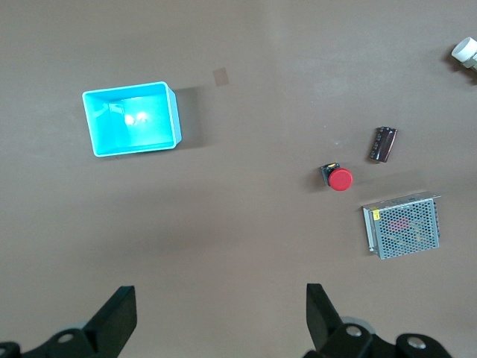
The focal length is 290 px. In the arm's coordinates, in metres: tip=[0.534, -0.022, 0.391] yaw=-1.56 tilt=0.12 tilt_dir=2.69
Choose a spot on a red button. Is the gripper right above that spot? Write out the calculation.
Red button: pixel (340, 179)
Spot straight below the gripper: (246, 173)
Error right in the picture ≈ 0.157 m
Error up in the picture ≈ 0.000 m
Picture right, in the arm's axes = (cos(yaw), sin(yaw)) = (cos(-1.56), sin(-1.56)) = (0.011, -1.000)
Picture up, in the arm's axes = (-sin(yaw), cos(yaw)) = (1.000, 0.011)
Move = error right × picture right + error up × picture up = 0.157 × (0.011, -1.000) + 0.000 × (1.000, 0.011) = (0.002, -0.157) m
New position = tip + move = (0.534, -0.022) + (0.002, -0.157) = (0.536, -0.179) m
Distance to move = √(0.002² + (-0.157)²) = 0.157 m
Lined up (within 0.02 m)? 0.157 ≥ 0.02, so no
